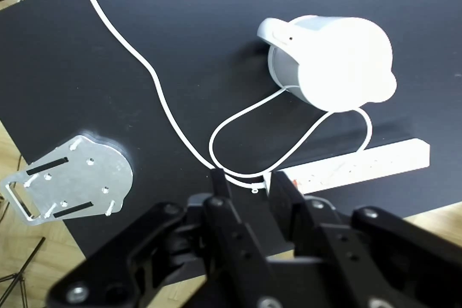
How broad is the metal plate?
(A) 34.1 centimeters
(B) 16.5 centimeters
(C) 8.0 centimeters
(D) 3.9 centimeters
B
